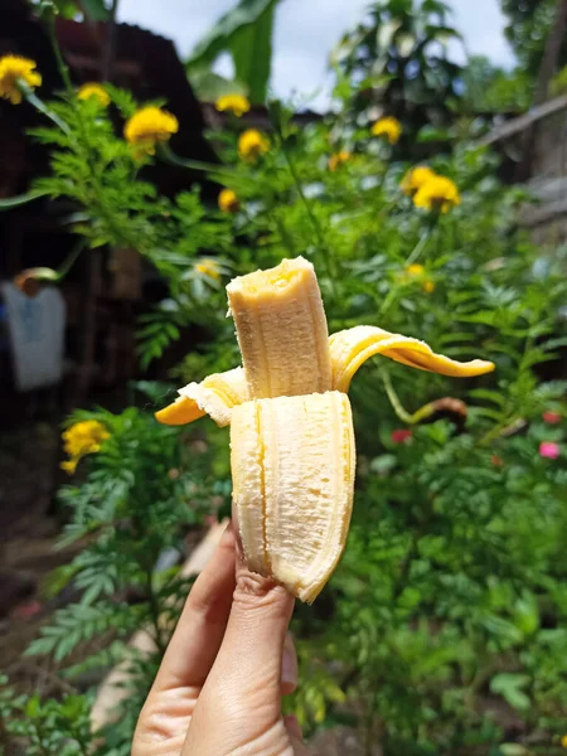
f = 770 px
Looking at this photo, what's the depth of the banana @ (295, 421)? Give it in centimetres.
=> It's about 24.3 cm away.
